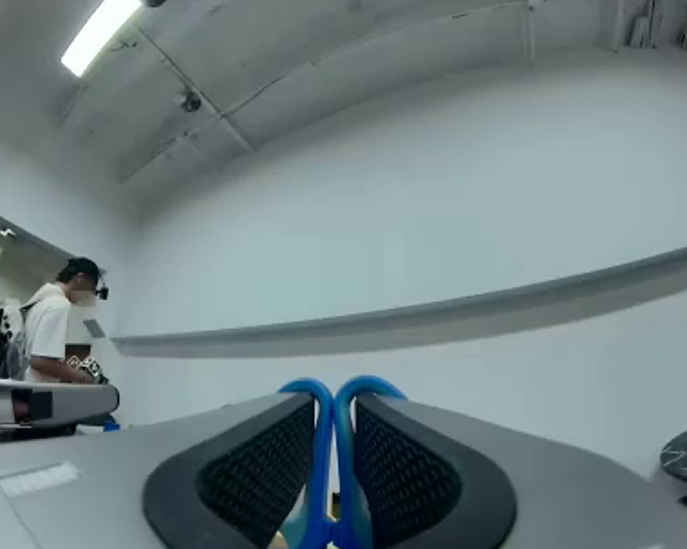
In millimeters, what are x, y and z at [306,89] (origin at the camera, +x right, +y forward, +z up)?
(-266, 1744, 1352)

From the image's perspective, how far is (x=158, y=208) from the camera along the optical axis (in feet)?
8.366

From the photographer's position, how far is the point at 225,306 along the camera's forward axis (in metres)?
1.581

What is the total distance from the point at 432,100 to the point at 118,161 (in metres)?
3.114

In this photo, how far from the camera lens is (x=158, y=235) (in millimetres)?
2310

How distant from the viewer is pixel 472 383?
1.074 meters

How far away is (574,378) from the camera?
0.908 m

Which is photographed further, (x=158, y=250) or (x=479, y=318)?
(x=158, y=250)

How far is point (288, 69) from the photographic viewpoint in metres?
1.535

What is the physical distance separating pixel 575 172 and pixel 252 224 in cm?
189.2

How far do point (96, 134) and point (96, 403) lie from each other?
3.262 m

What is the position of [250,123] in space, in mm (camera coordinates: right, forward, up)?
(-750, 1961, 1219)

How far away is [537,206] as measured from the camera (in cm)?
106.4

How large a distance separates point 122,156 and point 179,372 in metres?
2.325

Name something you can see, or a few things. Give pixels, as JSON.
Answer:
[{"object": "scissors", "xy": [320, 461]}]

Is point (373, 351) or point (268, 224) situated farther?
point (268, 224)

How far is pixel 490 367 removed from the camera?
107.0 cm

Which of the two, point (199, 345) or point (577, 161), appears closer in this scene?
point (577, 161)
